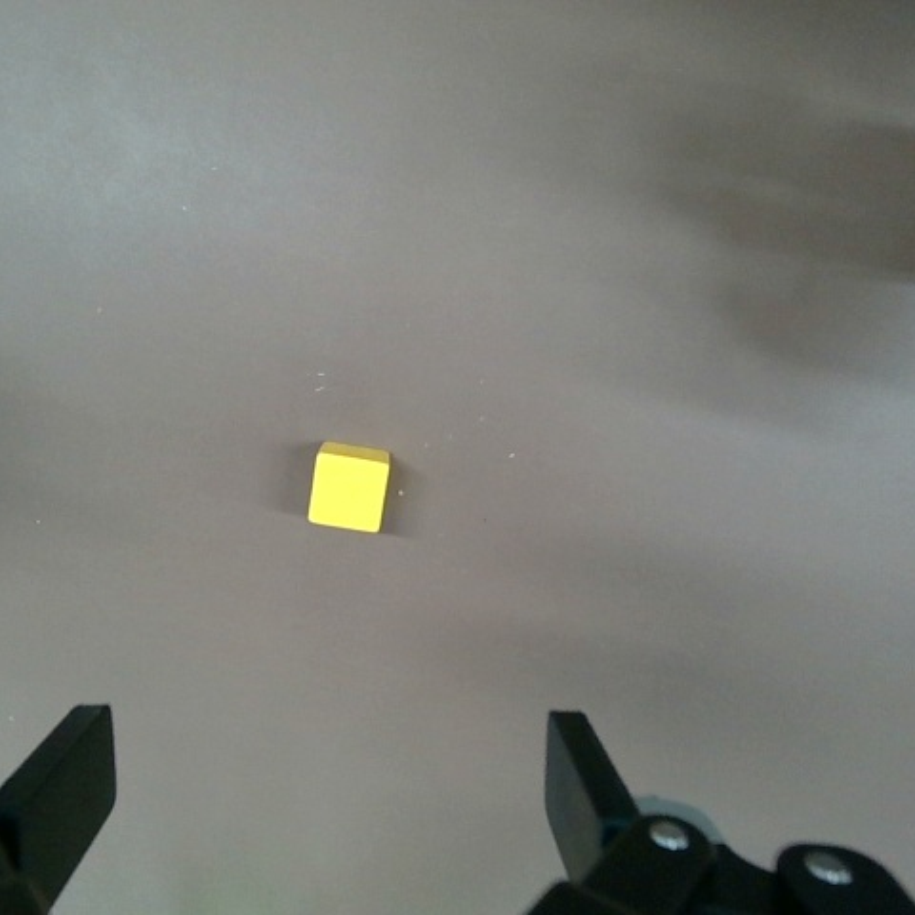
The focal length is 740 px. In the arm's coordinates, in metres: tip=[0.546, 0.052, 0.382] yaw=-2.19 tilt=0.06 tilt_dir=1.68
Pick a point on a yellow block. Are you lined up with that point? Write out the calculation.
Yellow block: pixel (349, 471)
Spot straight below the gripper: (387, 471)
Offset right in the image ≈ -0.025 m
Offset up in the image ≈ -0.001 m
Image right, in the arm's axes = (cos(yaw), sin(yaw)) = (cos(-2.19), sin(-2.19)) = (-0.580, -0.814)
Image up, in the arm's axes = (-sin(yaw), cos(yaw)) = (0.814, -0.580)
Move = offset right · image right + offset up · image up = -0.025 · (-0.580, -0.814) + (-0.001) · (0.814, -0.580) = (0.014, 0.021) m
Target = tip + move = (0.546, 0.052) + (0.014, 0.021) = (0.560, 0.073) m
Distance to move = √(0.014² + 0.021²) = 0.025 m
Lined up (within 0.02 m)? 0.025 ≥ 0.02, so no
